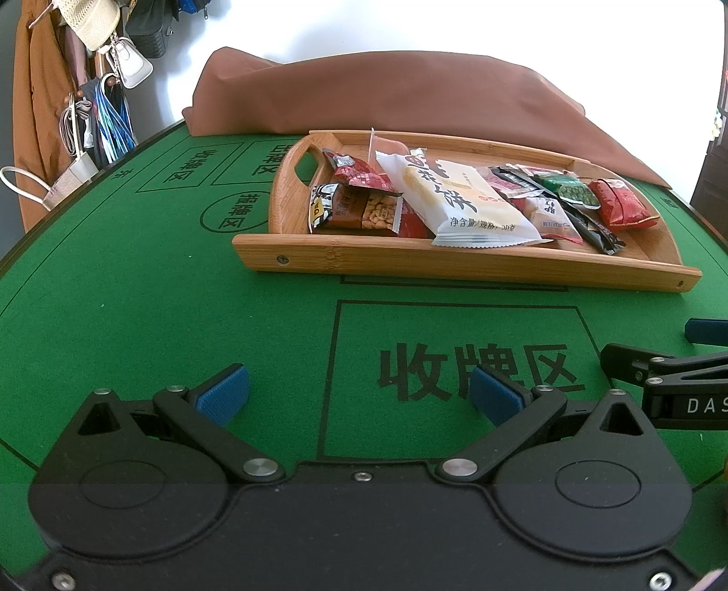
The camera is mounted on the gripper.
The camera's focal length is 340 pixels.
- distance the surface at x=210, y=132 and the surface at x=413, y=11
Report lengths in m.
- 0.649 m.
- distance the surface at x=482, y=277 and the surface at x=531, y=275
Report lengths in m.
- 0.034 m.
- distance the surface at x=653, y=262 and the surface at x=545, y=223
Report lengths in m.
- 0.099 m.
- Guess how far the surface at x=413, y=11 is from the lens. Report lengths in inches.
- 26.8 in.
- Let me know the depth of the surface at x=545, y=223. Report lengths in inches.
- 8.7 in.
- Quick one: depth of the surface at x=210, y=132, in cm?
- 48.8 cm.
